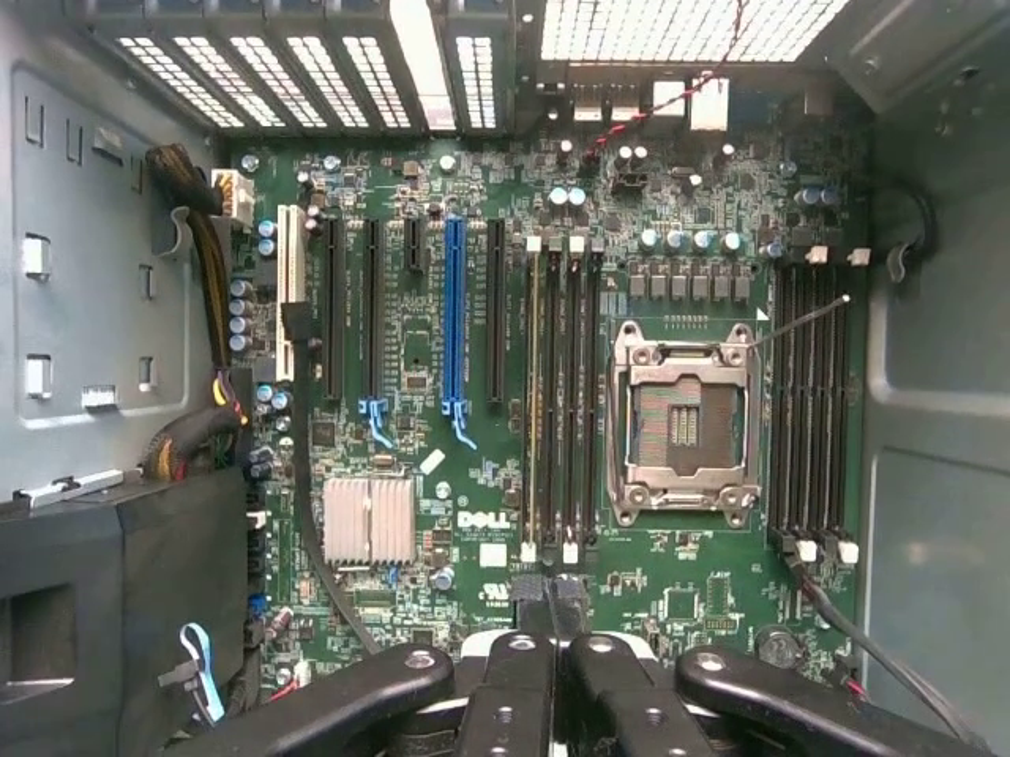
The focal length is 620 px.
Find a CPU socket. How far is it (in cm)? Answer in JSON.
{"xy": [682, 398], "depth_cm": 31.3}
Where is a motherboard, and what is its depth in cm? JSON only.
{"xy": [565, 382], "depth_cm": 31.4}
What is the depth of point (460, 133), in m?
0.31
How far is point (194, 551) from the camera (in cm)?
24.8
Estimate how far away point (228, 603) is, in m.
0.28
